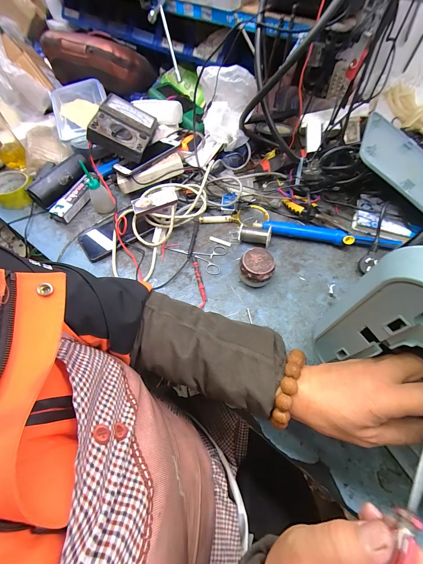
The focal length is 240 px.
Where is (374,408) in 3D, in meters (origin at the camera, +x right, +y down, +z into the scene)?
(0.149, 0.116, 0.222)

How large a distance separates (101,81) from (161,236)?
0.462 metres

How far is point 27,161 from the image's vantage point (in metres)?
0.583

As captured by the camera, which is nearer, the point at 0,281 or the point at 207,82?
the point at 0,281

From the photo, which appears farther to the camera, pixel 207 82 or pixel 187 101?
pixel 187 101

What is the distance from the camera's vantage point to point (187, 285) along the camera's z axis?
464 millimetres

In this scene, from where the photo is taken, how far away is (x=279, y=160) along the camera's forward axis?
1.965 feet

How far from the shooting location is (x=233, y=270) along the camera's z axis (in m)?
0.478

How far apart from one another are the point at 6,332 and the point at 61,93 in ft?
2.454

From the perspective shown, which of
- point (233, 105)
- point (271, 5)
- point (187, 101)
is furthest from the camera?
point (187, 101)

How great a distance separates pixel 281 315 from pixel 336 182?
31.4cm

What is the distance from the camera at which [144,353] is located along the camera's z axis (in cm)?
32.2

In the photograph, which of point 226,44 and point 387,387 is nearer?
point 387,387

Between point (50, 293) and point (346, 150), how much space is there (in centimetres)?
58.8

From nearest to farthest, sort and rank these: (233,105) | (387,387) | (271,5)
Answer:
(387,387) → (271,5) → (233,105)

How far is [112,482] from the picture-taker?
7.41 inches

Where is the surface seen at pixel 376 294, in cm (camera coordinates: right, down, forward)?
(14.9, 1.1, 21.9)

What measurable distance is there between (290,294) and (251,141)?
40.8cm

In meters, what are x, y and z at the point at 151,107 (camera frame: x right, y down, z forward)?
(-0.154, -0.452, 0.628)

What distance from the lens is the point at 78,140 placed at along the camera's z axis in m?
0.561

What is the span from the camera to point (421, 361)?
235 millimetres

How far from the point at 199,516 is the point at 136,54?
0.929 meters

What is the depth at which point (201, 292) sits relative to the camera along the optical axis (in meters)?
0.448
